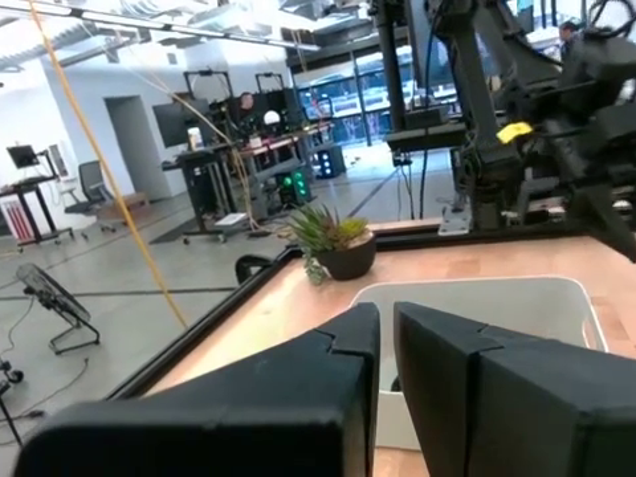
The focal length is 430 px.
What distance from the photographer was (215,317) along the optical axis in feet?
2.03

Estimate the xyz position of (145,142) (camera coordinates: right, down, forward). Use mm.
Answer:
(-2168, -1207, 5508)

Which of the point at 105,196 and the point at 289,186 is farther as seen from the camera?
the point at 105,196

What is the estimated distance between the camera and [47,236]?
18.294ft

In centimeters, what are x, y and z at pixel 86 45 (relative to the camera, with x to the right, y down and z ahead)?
(-263.9, -220.5, 503.1)

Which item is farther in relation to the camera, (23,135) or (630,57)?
(23,135)

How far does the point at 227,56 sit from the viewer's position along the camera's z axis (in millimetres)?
5132

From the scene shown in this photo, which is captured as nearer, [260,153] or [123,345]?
[123,345]

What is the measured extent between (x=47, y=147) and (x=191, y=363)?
19.332 ft

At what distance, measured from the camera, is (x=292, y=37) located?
16.547ft

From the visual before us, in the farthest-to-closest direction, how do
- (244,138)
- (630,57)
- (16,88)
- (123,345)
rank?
(16,88)
(244,138)
(123,345)
(630,57)

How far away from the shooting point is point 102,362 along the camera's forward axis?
2599 millimetres

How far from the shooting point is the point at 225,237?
479.8 cm

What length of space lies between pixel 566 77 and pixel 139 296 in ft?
11.90

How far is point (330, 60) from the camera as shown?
194.67 inches

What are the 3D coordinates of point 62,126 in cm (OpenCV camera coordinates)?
(-310.5, -136.4, 537.3)

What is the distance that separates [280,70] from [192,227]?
2123 mm

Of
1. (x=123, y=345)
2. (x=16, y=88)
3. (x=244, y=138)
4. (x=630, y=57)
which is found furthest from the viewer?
(x=16, y=88)

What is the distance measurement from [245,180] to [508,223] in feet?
13.75

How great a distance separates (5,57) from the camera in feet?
16.31

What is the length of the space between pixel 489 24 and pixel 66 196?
19.654 ft

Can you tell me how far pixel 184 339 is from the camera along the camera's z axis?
1.853 ft

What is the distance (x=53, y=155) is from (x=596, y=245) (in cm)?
611.6
